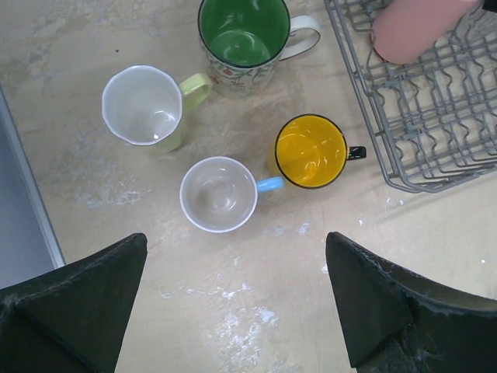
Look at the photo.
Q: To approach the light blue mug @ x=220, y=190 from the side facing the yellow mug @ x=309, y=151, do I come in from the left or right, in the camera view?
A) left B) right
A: B) right
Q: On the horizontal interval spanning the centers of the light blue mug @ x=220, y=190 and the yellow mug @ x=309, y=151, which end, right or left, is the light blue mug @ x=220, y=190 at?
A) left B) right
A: A) left
